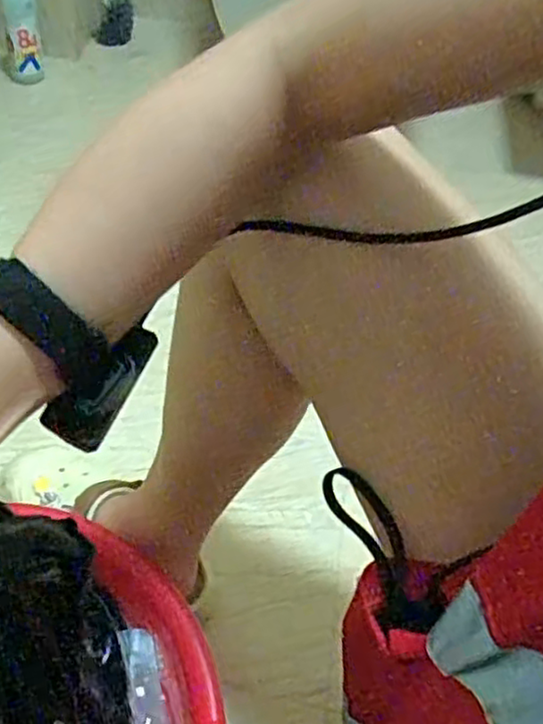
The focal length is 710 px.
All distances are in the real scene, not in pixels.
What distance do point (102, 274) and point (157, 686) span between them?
15.39 inches

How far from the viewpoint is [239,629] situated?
691 mm

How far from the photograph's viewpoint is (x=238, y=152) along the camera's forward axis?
328 mm

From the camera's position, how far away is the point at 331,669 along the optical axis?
2.259 feet

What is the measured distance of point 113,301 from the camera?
12.99 inches

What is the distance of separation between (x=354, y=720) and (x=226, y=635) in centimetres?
26.8

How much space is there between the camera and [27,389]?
302 mm

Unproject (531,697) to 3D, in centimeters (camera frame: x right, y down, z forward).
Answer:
(10.2, 13.5, 30.2)

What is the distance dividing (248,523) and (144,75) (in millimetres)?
988

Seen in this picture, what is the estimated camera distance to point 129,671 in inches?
22.21

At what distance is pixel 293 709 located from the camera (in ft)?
2.17

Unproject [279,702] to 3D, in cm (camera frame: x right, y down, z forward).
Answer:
(0.5, 31.8, 66.2)

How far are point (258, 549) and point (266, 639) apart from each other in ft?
0.30

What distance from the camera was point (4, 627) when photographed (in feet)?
1.77

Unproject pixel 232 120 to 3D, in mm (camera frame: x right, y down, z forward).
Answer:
(-19, -106, 320)

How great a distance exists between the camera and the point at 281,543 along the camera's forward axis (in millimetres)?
766
